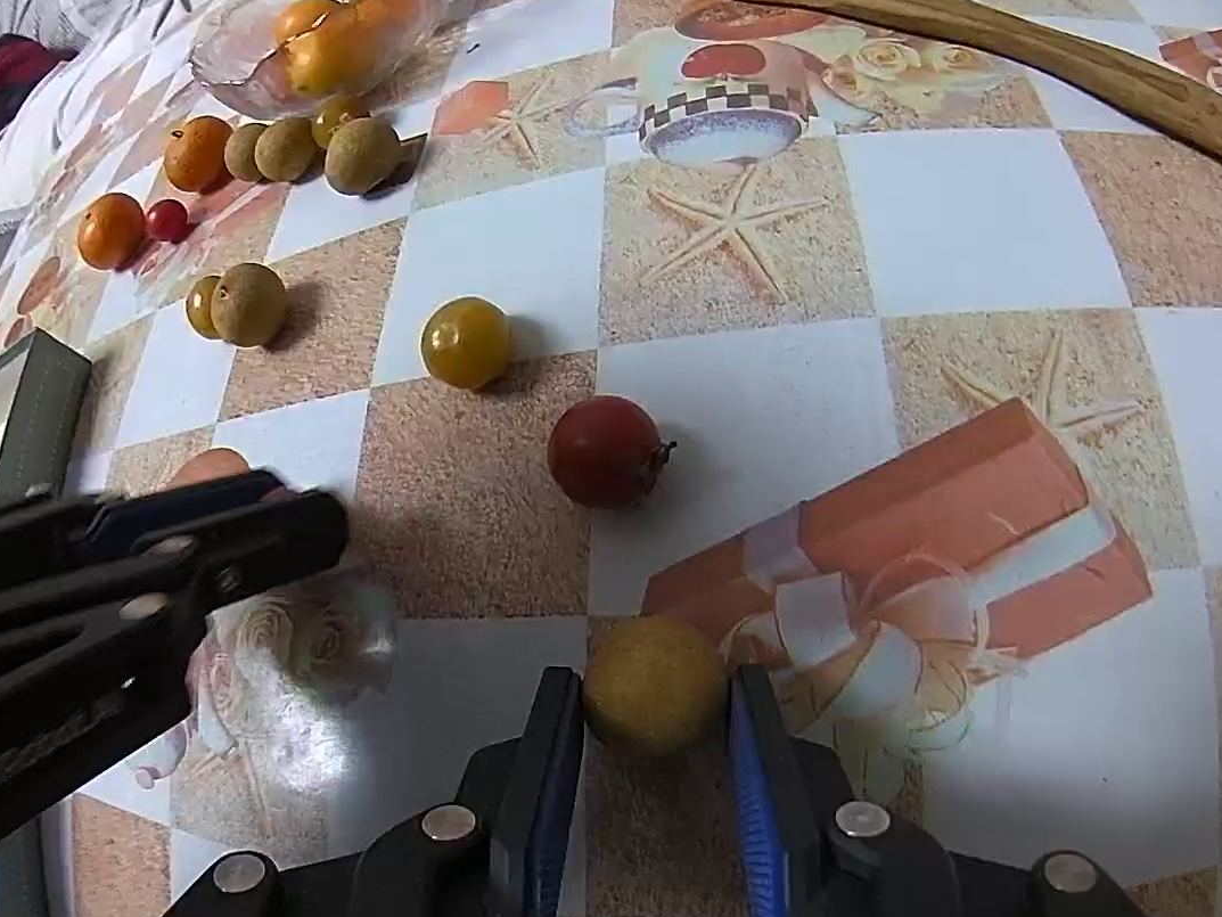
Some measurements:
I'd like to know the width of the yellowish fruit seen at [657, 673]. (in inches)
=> 0.9in
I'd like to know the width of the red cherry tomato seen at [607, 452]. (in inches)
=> 0.9in
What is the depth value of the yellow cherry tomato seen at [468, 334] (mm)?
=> The yellow cherry tomato seen at [468, 334] sits about 156mm away.
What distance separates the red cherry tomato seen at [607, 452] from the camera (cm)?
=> It's about 13.6cm away.
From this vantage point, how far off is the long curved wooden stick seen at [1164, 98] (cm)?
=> I'd estimate 13.7cm.
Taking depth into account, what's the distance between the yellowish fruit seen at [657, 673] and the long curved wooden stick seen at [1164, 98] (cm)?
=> About 21.3cm.
